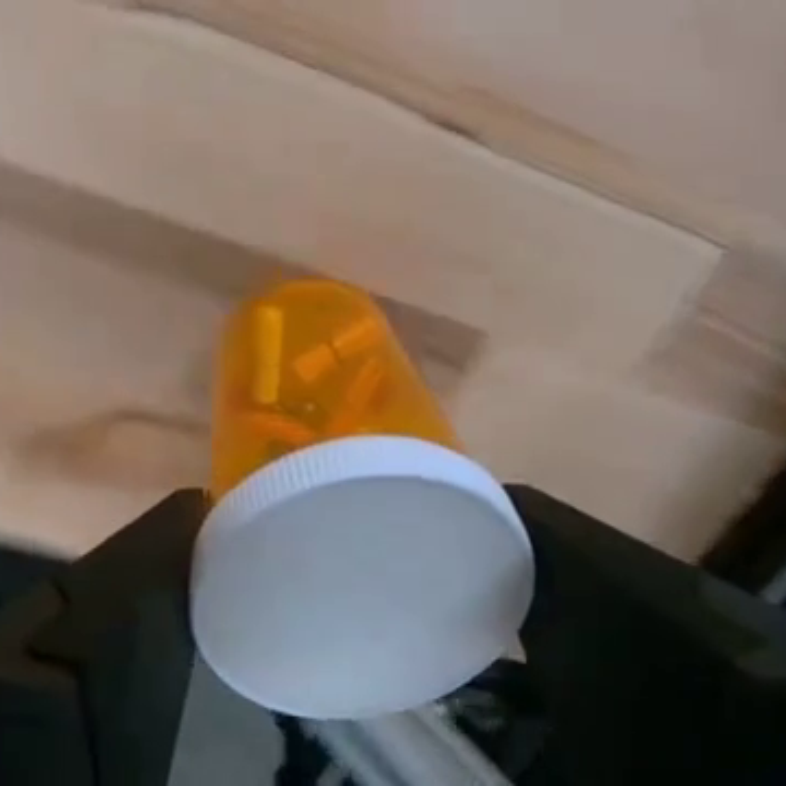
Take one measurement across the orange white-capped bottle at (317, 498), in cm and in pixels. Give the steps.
True span ≈ 3.6 cm
Endpoints: (212, 498), (507, 498)
Span in the image = 507 - 212 = 295 px
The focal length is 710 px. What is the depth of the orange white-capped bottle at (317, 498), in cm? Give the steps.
Depth = focal length × true span / span in the image = 710 × 3.6 / 295 = 8.7 cm
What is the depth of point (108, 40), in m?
0.12
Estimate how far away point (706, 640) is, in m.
0.06
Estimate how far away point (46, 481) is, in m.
0.17
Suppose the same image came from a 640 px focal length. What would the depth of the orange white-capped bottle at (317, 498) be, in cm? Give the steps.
Depth = focal length × true span / span in the image = 640 × 3.6 / 295 = 7.8 cm
